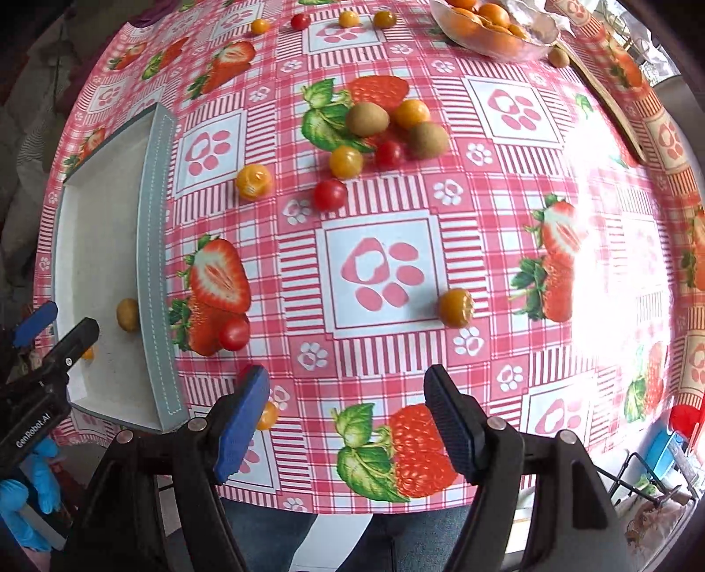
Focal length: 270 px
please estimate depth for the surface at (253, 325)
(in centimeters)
17.4
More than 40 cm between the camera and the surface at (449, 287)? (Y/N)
N
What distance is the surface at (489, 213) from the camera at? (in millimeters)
150
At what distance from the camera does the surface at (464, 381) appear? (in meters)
0.153
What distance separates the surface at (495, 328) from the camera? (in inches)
5.9
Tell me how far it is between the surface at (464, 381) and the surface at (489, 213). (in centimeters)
10.8
